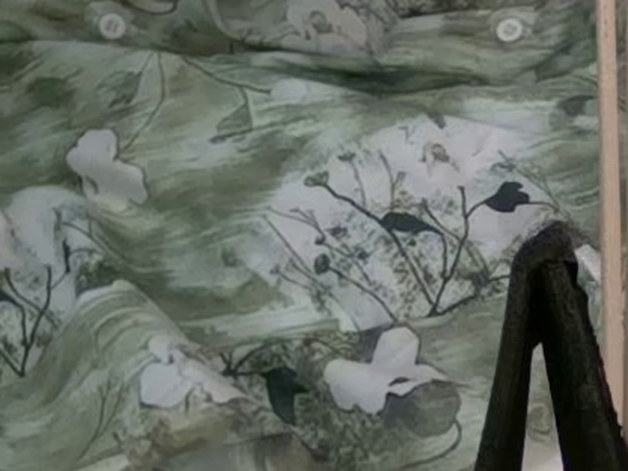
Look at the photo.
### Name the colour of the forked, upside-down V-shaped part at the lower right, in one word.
Black

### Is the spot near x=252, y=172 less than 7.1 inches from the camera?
no

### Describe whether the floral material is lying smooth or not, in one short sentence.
It is rumpled, with several wrinkles and folds.

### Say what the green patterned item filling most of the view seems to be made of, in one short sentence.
It seems to be made of soft woven cloth.

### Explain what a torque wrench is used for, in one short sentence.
It is used to tighten a bolt or nut to a specific torque.

